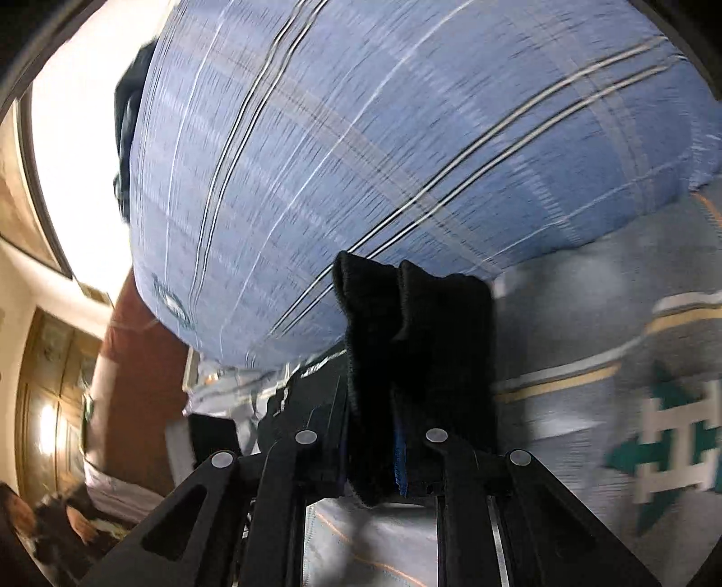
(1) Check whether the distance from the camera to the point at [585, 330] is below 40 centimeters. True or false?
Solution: True.
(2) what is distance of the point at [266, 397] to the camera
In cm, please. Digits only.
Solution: 58.2
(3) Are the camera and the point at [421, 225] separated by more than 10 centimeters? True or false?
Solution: True.
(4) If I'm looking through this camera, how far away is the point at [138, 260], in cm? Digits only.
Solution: 44.7
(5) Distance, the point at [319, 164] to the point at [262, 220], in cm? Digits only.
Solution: 9.4
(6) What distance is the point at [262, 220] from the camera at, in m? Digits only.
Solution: 0.251
